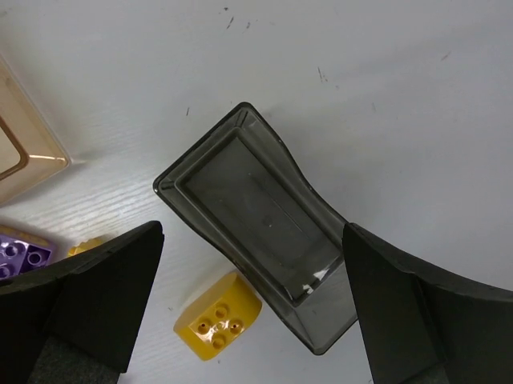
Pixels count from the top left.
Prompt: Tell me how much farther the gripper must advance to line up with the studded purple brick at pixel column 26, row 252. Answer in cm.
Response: About 2.5 centimeters

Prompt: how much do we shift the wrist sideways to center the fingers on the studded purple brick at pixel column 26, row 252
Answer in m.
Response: Left by 0.162 meters

